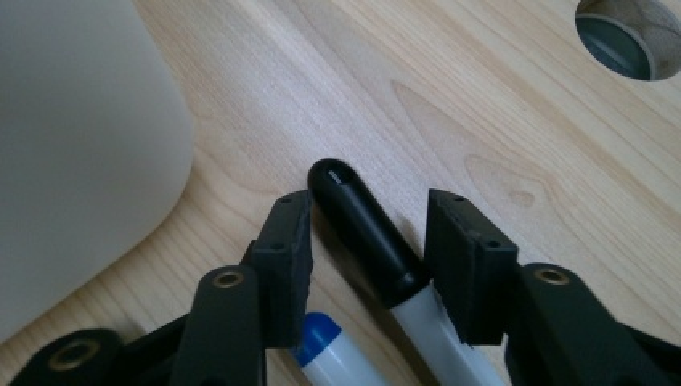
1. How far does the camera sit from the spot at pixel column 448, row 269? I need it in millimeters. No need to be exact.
77 millimetres
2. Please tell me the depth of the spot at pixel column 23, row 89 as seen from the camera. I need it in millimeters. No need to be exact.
43 millimetres
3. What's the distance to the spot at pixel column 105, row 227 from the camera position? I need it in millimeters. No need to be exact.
79 millimetres
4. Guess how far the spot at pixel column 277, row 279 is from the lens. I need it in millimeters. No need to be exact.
65 millimetres
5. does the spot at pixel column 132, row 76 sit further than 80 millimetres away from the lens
nope
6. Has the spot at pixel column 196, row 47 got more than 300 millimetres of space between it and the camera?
nope
